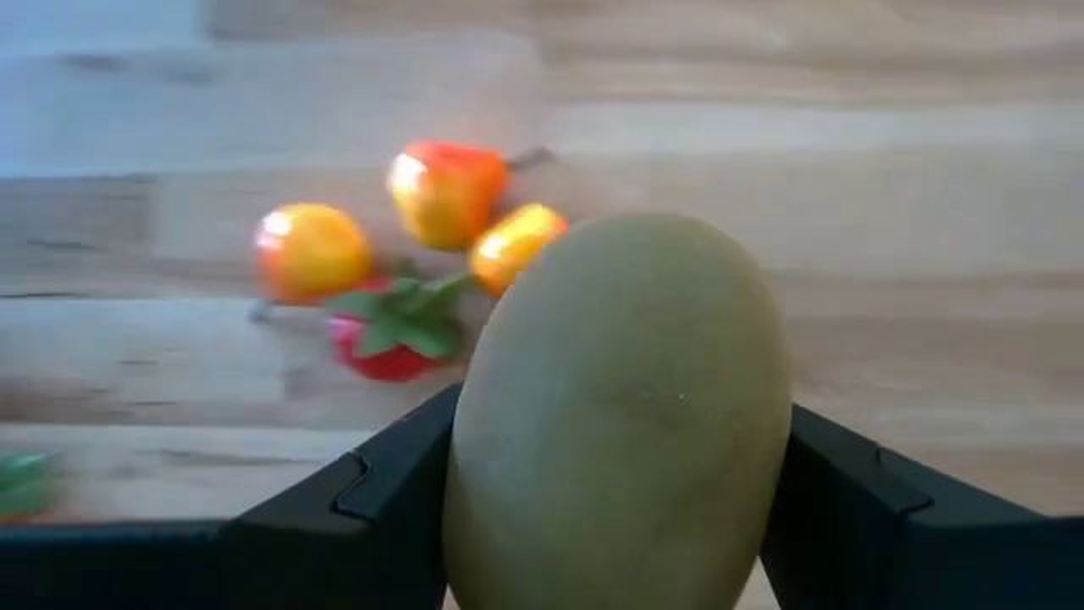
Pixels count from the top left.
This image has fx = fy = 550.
| lens-to-small orange fruit at (314,251) distance | 0.158 meters. |
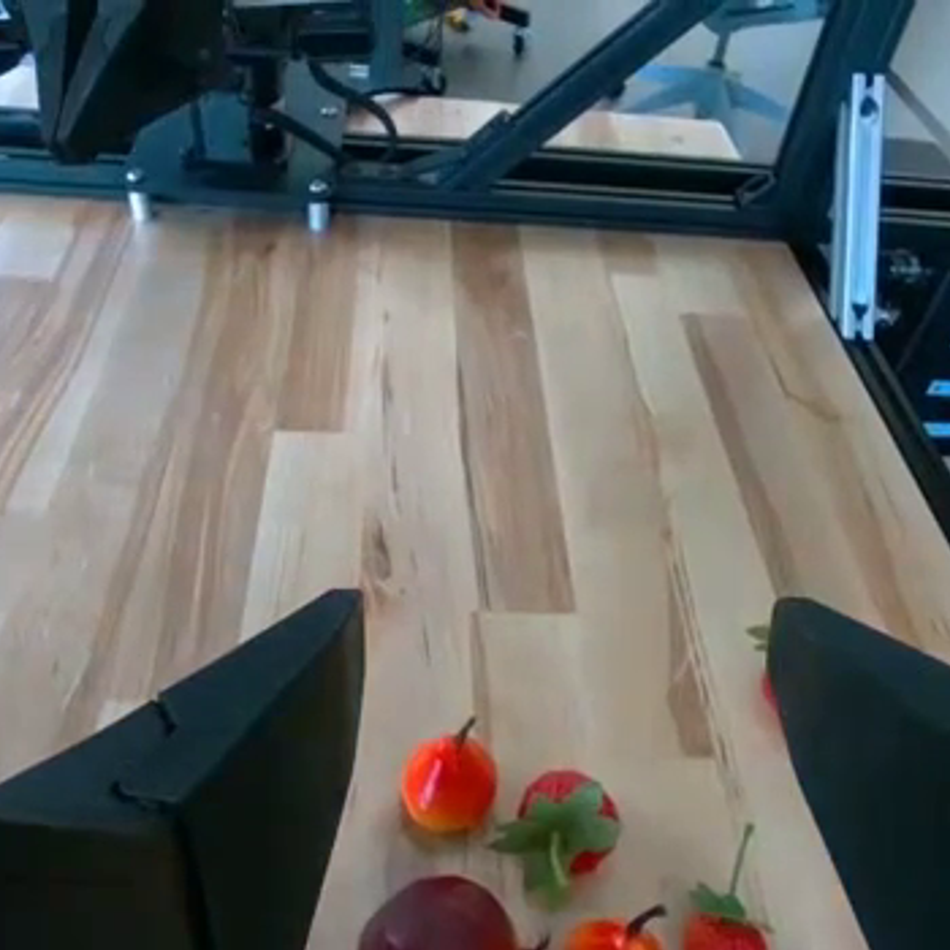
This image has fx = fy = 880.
| lens-to-fruit at (443,785) distance | 0.286 meters. |
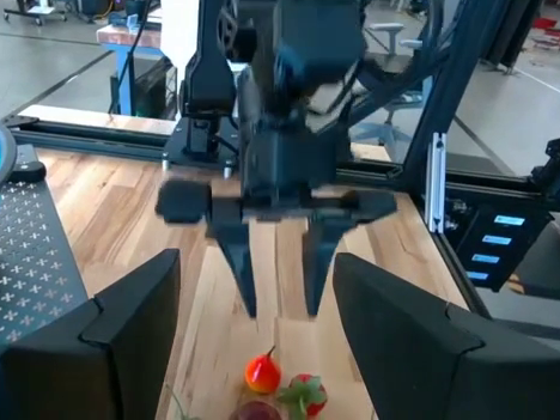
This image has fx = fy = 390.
| lens-to-small round orange fruit at (262,370) distance | 0.345 meters. |
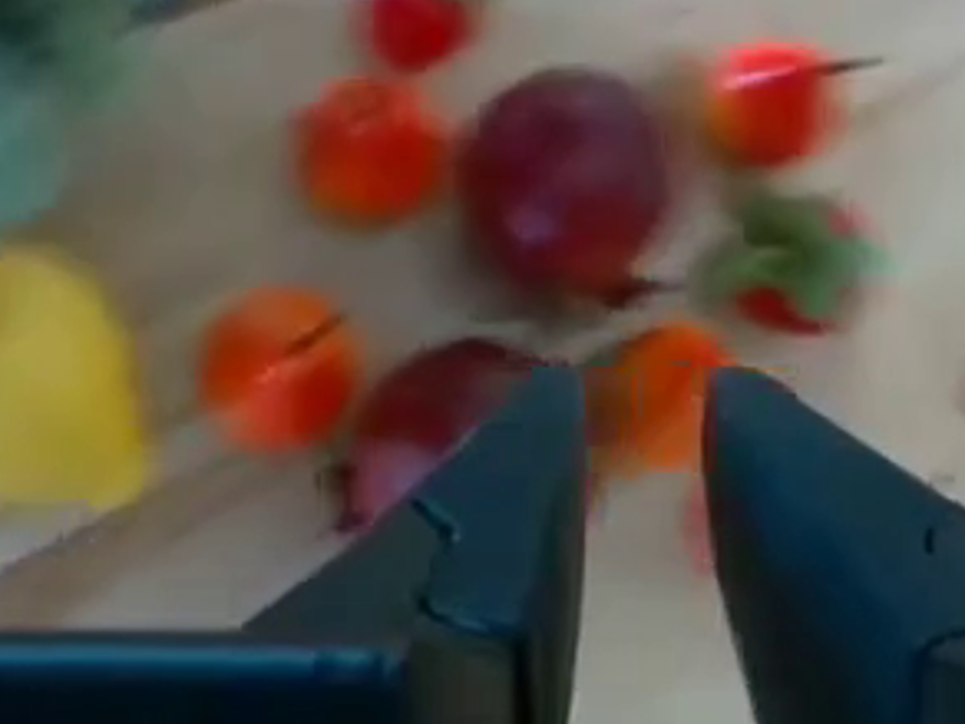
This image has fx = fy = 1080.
| lens-to-dark red fruit at (566,166) distance | 0.218 meters. |
